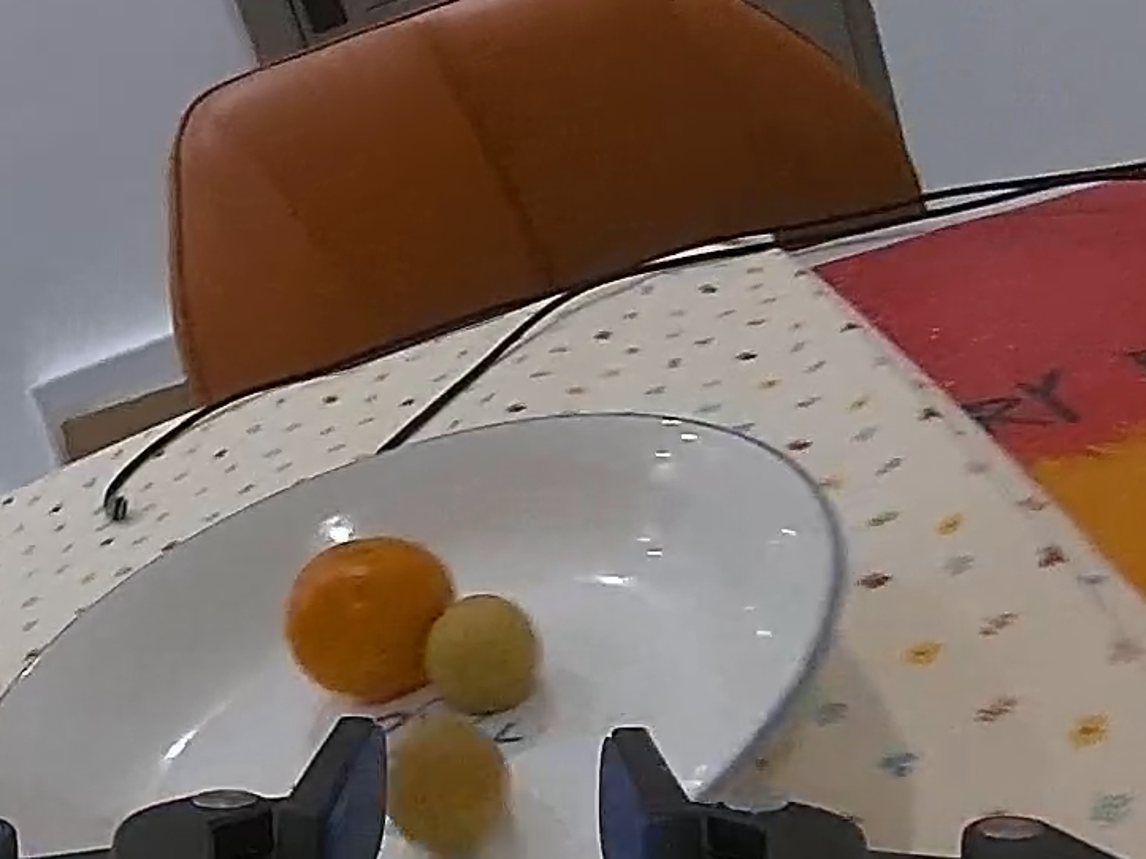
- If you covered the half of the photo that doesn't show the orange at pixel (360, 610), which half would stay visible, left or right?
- left
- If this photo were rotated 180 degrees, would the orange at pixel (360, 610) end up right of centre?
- yes
